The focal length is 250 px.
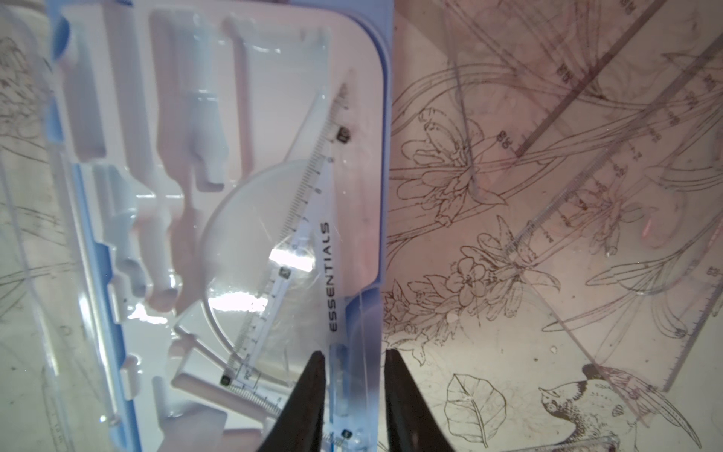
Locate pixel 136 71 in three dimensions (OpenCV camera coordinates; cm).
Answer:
(-6.2, -3.9, 7.1)

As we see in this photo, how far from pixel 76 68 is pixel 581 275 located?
0.216 meters

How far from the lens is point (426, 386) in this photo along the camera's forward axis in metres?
0.129

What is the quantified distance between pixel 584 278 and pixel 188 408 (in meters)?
0.196

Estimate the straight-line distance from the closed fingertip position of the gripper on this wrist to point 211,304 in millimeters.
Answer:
65

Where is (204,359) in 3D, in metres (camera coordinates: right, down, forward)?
(-0.066, 0.057, 0.111)

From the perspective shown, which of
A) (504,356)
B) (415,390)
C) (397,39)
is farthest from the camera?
(504,356)

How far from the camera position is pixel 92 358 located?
0.110m

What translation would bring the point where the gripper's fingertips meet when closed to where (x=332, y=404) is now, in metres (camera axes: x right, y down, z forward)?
(-0.011, 0.029, 0.023)

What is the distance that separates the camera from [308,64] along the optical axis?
0.084 metres

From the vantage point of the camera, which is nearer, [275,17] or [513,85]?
[275,17]

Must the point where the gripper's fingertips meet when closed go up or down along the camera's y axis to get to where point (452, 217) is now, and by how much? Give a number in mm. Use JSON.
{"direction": "up", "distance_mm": 52}

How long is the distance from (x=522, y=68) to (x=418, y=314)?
0.108 m

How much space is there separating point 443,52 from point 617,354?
0.171 metres

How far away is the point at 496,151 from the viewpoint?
109 mm

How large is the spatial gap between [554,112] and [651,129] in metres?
0.049

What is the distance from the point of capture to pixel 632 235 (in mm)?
123

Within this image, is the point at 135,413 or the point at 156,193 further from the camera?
the point at 135,413

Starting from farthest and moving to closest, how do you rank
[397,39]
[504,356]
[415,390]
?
[504,356] > [397,39] > [415,390]

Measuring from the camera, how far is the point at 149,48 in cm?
7.1

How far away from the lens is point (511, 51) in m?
0.101

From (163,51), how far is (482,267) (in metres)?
0.141

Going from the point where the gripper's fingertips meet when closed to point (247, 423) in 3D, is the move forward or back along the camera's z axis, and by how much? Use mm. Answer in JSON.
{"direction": "forward", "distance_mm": 20}

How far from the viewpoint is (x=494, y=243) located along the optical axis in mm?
117

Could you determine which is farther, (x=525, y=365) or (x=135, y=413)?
(x=525, y=365)

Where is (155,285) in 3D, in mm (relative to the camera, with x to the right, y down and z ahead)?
(-76, 23, 97)

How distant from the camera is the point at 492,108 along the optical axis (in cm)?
10.5
